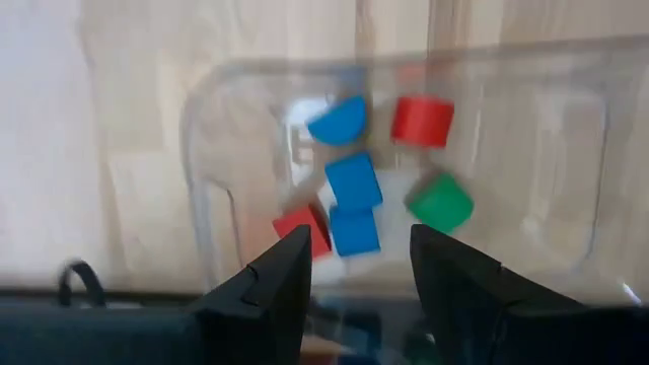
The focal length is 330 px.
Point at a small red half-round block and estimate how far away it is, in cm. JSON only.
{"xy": [305, 216], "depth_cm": 21.9}
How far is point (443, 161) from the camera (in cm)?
23.3
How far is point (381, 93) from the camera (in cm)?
22.5
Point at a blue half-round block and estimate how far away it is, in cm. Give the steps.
Location: (337, 127)
Opposite edges: (317, 140), (365, 110)
Span in the image = √((365 − 317)² + (140 − 110)²) = 57 px
Physical span ≈ 3.4 cm
Distance from the camera = focal length × physical span ÷ span in the image = 330 × 3.4 ÷ 57 = 19.7 cm
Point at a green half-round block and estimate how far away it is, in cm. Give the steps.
Location: (440, 206)
Opposite edges: (425, 187), (458, 225)
Span in the image = √((458 − 425)² + (225 − 187)²) = 50 px
Physical span ≈ 3.3 cm
Distance from the camera = focal length × physical span ÷ span in the image = 330 × 3.3 ÷ 50 = 21.8 cm
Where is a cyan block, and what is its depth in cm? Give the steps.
Location: (350, 172)
Opposite edges: (345, 158), (362, 209)
Span in the image = √((362 − 345)² + (209 − 158)²) = 54 px
Physical span ≈ 3.6 cm
Distance from the camera = focal length × physical span ÷ span in the image = 330 × 3.6 ÷ 54 = 22.0 cm
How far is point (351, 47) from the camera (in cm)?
21.9
